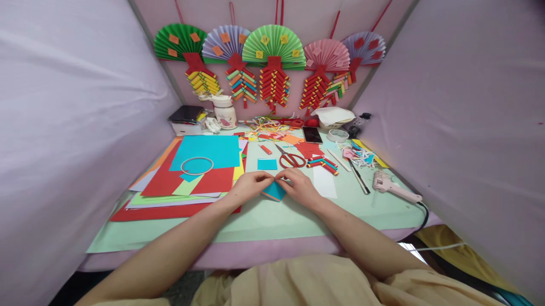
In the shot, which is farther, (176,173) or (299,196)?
(176,173)

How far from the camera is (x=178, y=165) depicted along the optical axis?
0.406 metres

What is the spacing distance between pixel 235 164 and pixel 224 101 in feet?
1.038

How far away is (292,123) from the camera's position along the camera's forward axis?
0.652m

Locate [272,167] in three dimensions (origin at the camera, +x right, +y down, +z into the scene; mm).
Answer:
(-10, 65, 439)

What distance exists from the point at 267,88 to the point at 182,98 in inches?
13.73

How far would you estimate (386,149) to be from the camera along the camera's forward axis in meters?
0.499

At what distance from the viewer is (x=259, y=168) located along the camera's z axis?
1.425 ft

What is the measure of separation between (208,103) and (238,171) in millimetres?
447

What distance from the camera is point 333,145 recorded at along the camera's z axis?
57.8cm

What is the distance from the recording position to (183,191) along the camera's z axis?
0.349 meters

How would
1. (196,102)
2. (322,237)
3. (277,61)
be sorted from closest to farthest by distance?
(322,237) < (277,61) < (196,102)

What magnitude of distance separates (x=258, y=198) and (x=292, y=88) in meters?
0.571

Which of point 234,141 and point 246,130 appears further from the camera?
point 246,130

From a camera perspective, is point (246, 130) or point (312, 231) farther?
point (246, 130)

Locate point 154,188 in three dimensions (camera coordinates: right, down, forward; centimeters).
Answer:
(-30.7, 12.1, 34.7)

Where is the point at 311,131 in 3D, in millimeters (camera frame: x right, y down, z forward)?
(195, -153, 747)

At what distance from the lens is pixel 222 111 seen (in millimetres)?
545

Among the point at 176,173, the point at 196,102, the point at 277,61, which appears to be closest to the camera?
the point at 176,173

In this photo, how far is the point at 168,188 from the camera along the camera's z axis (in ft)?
1.157

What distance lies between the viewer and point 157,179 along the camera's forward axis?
1.207 ft

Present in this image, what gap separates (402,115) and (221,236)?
672mm

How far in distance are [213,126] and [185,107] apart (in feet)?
0.569
